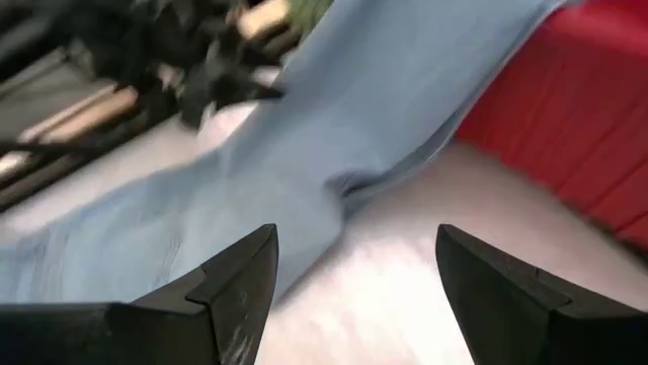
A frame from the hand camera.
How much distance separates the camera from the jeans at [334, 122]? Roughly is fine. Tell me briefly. The jeans at [334, 122] has a depth from the camera of 42 cm.
